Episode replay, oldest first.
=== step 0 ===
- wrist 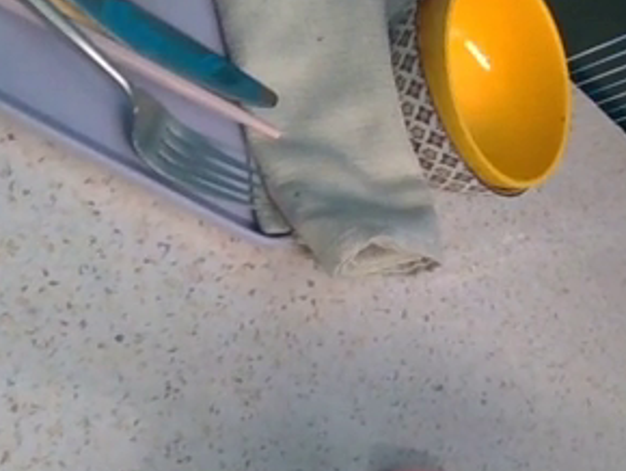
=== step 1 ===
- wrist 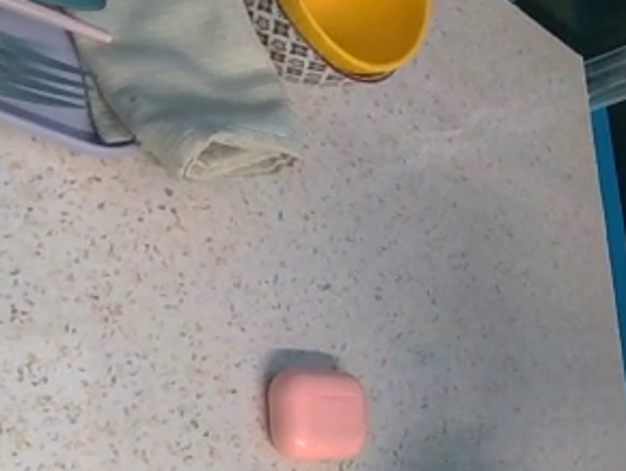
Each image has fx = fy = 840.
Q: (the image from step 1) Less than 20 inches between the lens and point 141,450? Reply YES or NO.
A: YES
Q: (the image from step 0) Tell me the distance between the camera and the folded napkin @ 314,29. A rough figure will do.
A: The camera is 16 inches from the folded napkin @ 314,29.
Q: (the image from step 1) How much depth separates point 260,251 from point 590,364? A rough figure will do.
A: 10 inches, approximately.
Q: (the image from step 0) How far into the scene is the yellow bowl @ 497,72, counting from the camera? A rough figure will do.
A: Its depth is about 18 inches.
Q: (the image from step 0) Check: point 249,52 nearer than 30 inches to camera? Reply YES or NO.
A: YES
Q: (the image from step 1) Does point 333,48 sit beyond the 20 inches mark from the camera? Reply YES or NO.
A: NO
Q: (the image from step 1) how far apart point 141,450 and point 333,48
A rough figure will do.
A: Close to 8 inches.
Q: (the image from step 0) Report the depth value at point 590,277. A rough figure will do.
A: Roughly 25 inches.
